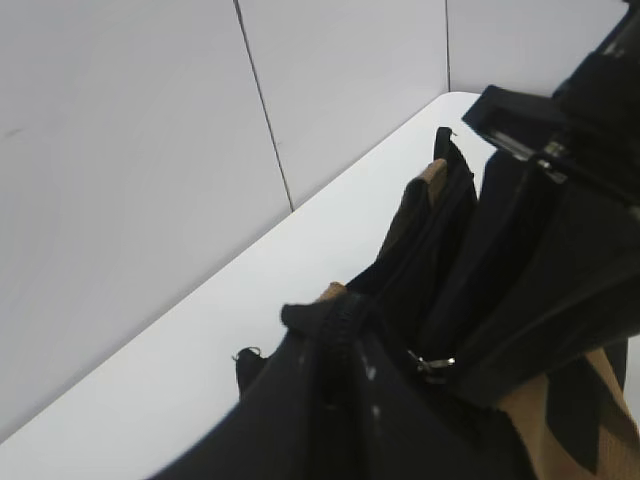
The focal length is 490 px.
Checking: how far is the pale panelled wall located at [151, 150] from pixel [139, 202]? Use inches. Answer in a sentence.
Measured in 3D, the distance from the pale panelled wall located at [151, 150] to pixel [139, 202] is 1.9 in.
Pixel [139, 202] vs pixel [367, 172], which is nearer the lens? Answer in a sentence.
Of pixel [367, 172] and pixel [139, 202], the one nearer the lens is pixel [139, 202].
In three-dimensional space, how far apart are pixel [136, 356] and pixel [221, 342]? Use inches. Tell me briefly.
Between pixel [136, 356] and pixel [221, 342], the distance is 3.4 in.
I'm trying to figure out if pixel [278, 132] or pixel [136, 356] is closer to the camera. Which? Answer in a sentence.
Between pixel [136, 356] and pixel [278, 132], the nearer to the camera turns out to be pixel [136, 356].
Farther one, pixel [375, 40] or pixel [205, 344]? Answer in a sentence.
Of the two, pixel [375, 40] and pixel [205, 344], the farther is pixel [375, 40].
How far is the pale panelled wall located at [151, 150] from me, looking through this camera? Use inches. Answer in a sentence.
From the viewpoint of this photo, the pale panelled wall located at [151, 150] is 17.8 in away.
How distant is pixel [375, 40] from pixel [278, 132]? Use inches. Answer in a sentence.
In the real scene, pixel [278, 132] and pixel [375, 40] are separated by 7.7 in, point to point.
33 in — is pixel [221, 342] closer than that to the camera?
yes
